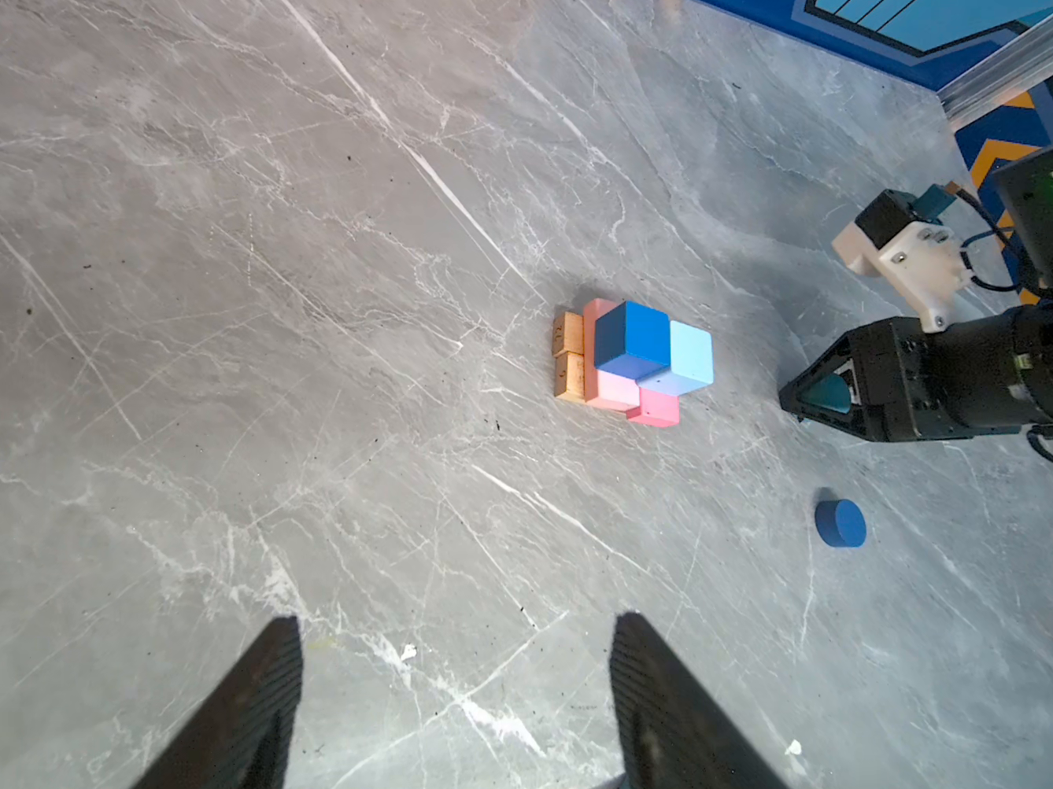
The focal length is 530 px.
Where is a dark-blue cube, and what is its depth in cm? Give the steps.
Pixel: (632, 331)
Edge pixels: (594, 337), (670, 344)
Size in the image = √((670 − 594)² + (344 − 337)²) = 76 px
Actual size ≈ 4.1 cm
Depth = focal length × actual size / size in the image = 530 × 4.1 / 76 = 28.6 cm
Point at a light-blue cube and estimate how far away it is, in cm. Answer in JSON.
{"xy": [690, 374], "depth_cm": 29.4}
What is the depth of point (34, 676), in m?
0.206
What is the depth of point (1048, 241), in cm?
24.2
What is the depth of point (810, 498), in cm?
38.1
